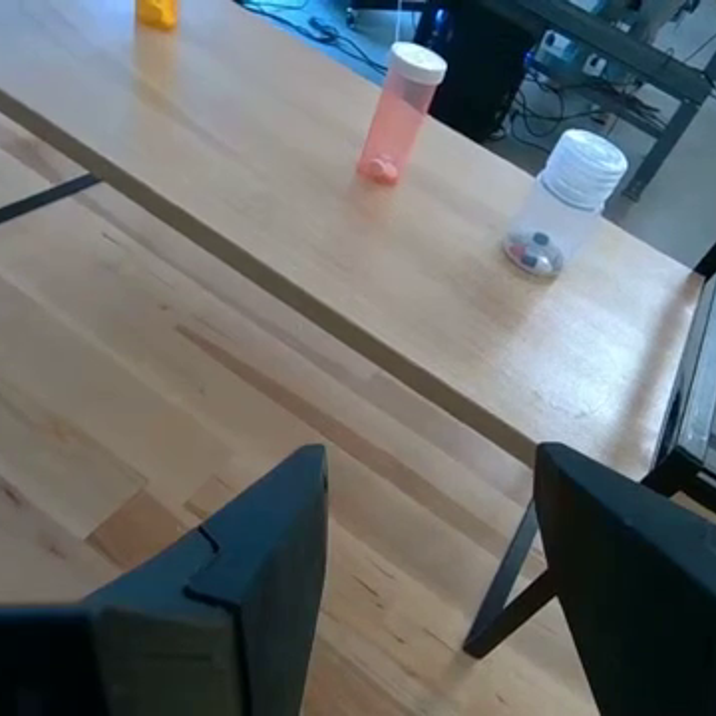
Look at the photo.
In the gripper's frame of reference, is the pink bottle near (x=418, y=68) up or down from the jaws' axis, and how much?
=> up by 7.6 centimetres
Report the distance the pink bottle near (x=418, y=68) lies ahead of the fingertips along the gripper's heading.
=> about 21.3 centimetres
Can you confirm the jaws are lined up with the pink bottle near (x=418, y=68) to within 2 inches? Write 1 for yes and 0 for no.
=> 0
